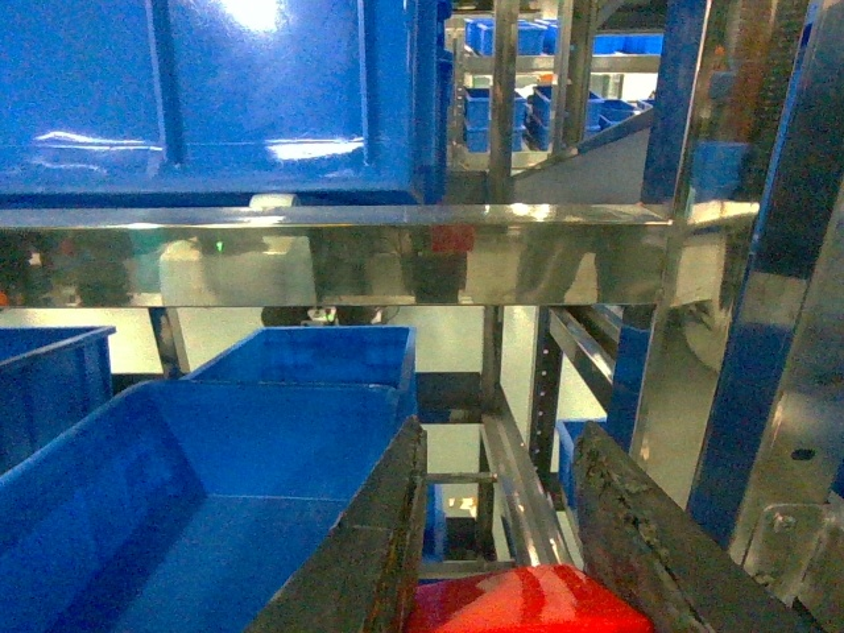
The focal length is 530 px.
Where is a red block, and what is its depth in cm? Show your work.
Pixel: (528, 602)
Edge pixels: (414, 598), (620, 598)
Size in pixels = 620 - 414 = 206 px
True size: about 2.9 cm
Distance = focal length * true size / size in pixels = 530 * 2.9 / 206 = 7.5 cm
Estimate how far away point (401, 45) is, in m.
0.256
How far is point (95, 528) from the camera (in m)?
0.553
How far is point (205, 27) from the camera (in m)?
0.256
